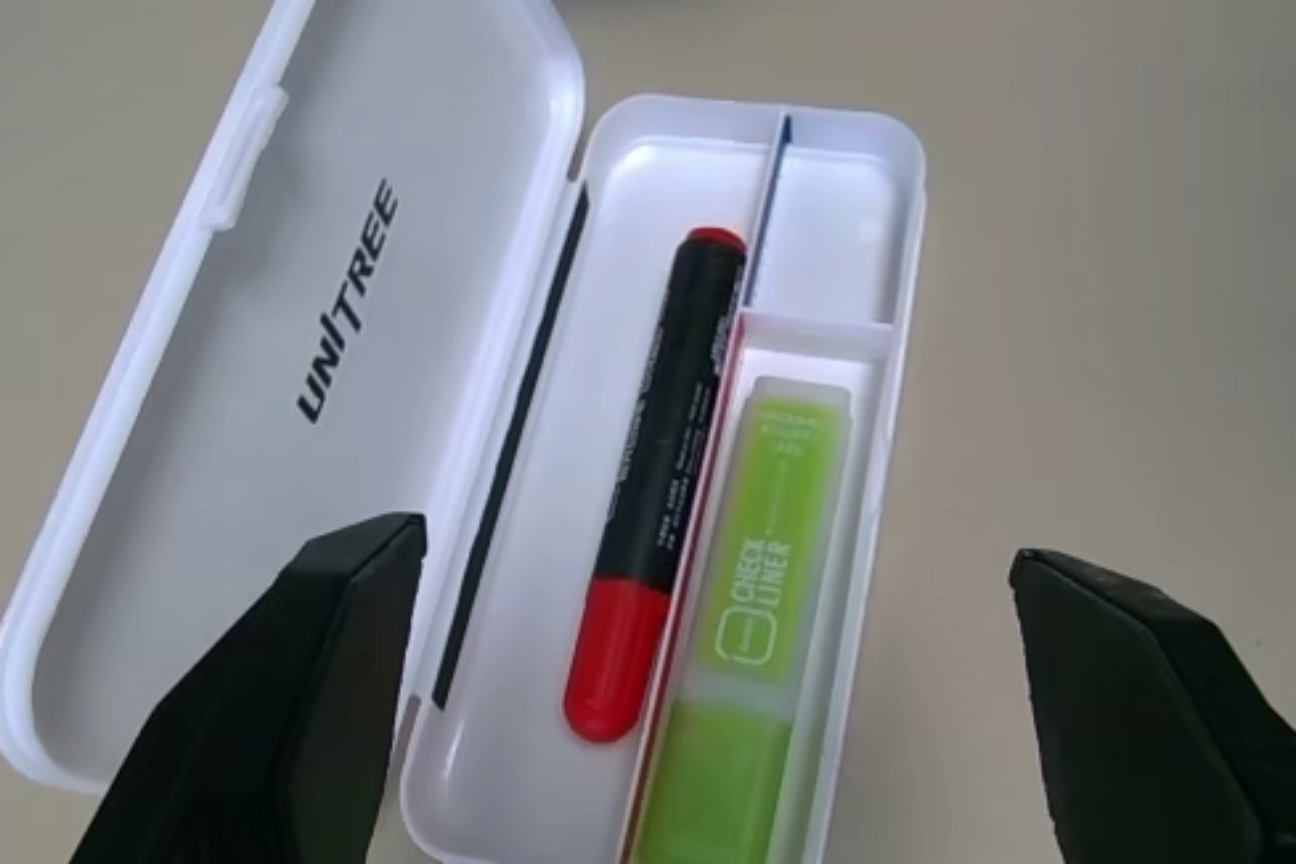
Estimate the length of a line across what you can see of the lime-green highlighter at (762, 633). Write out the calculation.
True span ≈ 2.4 cm
Opposite edges: (696, 620), (810, 644)
Span in the image = √((810 − 696)² + (644 − 620)²) = 116 px
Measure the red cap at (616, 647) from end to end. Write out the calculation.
True span ≈ 3.5 cm
Opposite edges: (594, 741), (633, 582)
Span in the image = √((633 − 594)² + (741 − 582)²) = 164 px
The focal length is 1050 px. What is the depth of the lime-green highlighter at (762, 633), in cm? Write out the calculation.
Depth = focal length × true span ÷ span in the image = 1050 × 2.4 ÷ 116 = 21.7 cm
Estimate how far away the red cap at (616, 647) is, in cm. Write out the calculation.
Depth = focal length × true span ÷ span in the image = 1050 × 3.5 ÷ 164 = 22.4 cm
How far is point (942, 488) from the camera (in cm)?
24.0
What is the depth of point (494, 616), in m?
0.24
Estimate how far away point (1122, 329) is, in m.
0.25
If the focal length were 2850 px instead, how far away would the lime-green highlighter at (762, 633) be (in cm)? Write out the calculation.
Depth = focal length × true span ÷ span in the image = 2850 × 2.4 ÷ 116 = 59.0 cm
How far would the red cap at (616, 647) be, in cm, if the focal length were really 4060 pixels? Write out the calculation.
Depth = focal length × true span ÷ span in the image = 4060 × 3.5 ÷ 164 = 86.6 cm
